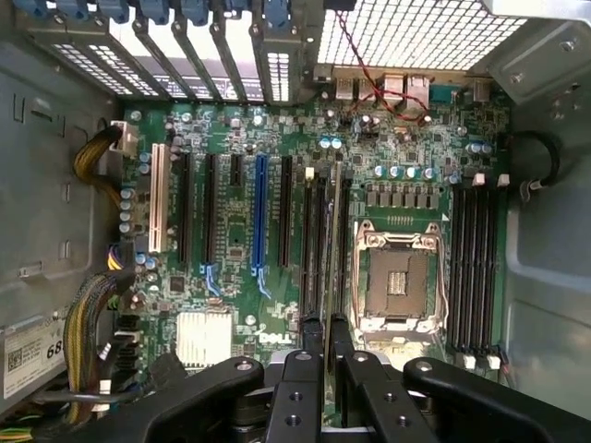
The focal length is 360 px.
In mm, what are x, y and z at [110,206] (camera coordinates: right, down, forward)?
(-148, -16, 291)

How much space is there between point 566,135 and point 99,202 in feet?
1.101

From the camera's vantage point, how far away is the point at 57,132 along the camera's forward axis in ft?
0.740

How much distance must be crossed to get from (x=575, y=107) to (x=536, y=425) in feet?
0.766

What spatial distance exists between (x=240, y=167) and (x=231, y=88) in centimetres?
6.0

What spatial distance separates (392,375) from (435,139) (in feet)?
0.797

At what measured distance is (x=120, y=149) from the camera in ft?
0.895

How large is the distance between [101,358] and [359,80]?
305 millimetres

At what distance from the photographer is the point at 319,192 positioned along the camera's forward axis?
29.7 centimetres

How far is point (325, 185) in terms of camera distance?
0.971 feet

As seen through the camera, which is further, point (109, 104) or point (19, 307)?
point (109, 104)

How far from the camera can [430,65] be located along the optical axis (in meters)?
0.258

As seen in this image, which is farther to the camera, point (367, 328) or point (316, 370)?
point (367, 328)

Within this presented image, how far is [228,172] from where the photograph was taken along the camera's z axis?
29.8cm

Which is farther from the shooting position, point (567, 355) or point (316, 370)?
point (567, 355)

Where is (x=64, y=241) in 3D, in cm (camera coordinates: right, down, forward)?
(-15.2, 1.0, 23.7)

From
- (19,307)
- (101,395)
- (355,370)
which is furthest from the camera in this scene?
(101,395)

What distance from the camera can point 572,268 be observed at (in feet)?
0.760

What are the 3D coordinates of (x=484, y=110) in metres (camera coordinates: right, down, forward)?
(0.159, -0.097, 0.303)

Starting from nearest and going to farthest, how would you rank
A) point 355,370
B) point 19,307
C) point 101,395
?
point 355,370
point 19,307
point 101,395

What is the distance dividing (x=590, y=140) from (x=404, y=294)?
0.163 meters

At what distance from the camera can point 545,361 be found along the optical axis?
25.2cm

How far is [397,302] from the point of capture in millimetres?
300
